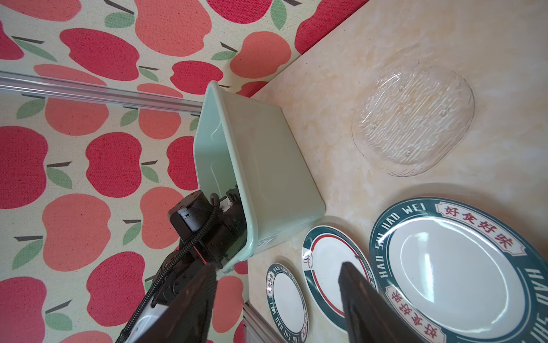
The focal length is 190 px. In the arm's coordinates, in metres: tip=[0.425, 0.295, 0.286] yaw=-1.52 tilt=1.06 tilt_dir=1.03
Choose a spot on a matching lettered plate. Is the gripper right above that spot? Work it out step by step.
Matching lettered plate: pixel (461, 275)
Spot straight below the gripper: (445, 210)
Offset right in the picture ≈ 0.010 m
Offset up in the picture ≈ -0.073 m
Picture right, in the arm's axes = (cos(yaw), sin(yaw)) = (cos(-1.52), sin(-1.52)) = (0.051, -0.999)
Picture up, in the arm's axes = (-sin(yaw), cos(yaw)) = (0.999, 0.051)
Move = offset right · picture right + offset up · picture up = 0.010 · (0.051, -0.999) + (-0.073) · (0.999, 0.051) = (-0.072, -0.014) m
Target = tip + move = (0.425, 0.295) + (-0.072, -0.014) = (0.353, 0.281) m
Length of the move = √((-0.072)² + (-0.014)²) = 0.073 m
Lined up (within 0.02 m)? 0.073 ≥ 0.02, so no
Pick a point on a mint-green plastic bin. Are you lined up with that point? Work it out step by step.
Mint-green plastic bin: pixel (246, 149)
Spot straight below the gripper: (445, 210)
Offset right in the picture ≈ -0.253 m
Offset up in the picture ≈ 0.088 m
Picture right, in the arm's axes = (cos(yaw), sin(yaw)) = (cos(-1.52), sin(-1.52)) = (0.051, -0.999)
Picture up, in the arm's axes = (-sin(yaw), cos(yaw)) = (0.999, 0.051)
Move = offset right · picture right + offset up · picture up = -0.253 · (0.051, -0.999) + 0.088 · (0.999, 0.051) = (0.075, 0.257) m
Target = tip + move = (0.425, 0.295) + (0.075, 0.257) = (0.500, 0.552) m
Length of the move = √(0.075² + 0.257²) = 0.268 m
Lined up (within 0.02 m)? 0.268 ≥ 0.02, so no
